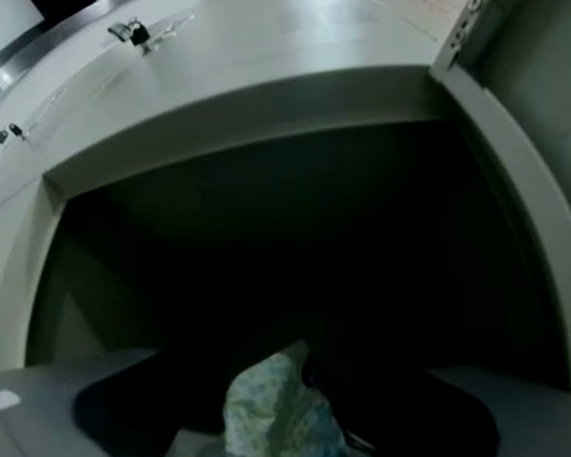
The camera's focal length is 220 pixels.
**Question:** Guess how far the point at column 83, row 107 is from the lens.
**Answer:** It's about 5.0 in away.

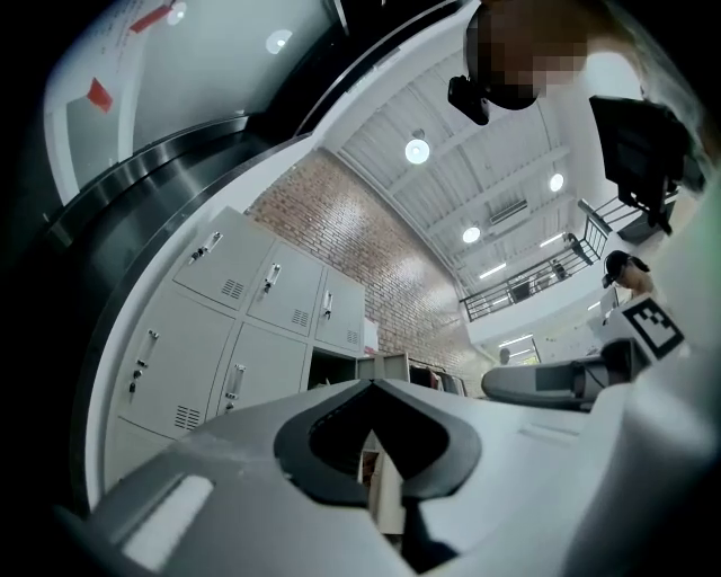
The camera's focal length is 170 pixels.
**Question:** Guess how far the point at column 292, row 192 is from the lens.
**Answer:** It's about 63.5 in away.

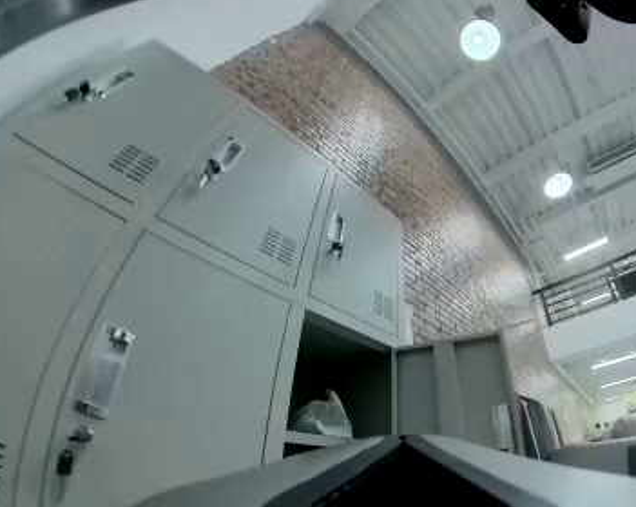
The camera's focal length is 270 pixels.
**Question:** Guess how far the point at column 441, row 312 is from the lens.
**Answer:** It's about 60.2 in away.

